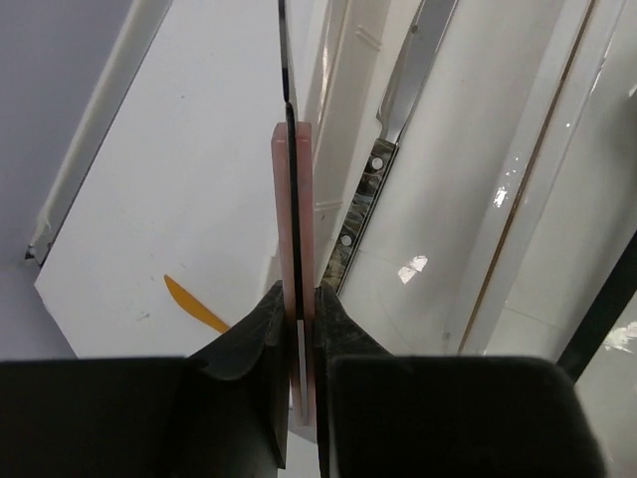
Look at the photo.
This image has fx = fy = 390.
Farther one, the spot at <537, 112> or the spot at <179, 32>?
the spot at <179, 32>

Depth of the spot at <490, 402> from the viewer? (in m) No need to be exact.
0.03 m

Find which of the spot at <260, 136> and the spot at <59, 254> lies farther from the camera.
the spot at <59, 254>

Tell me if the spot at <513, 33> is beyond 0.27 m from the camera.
no

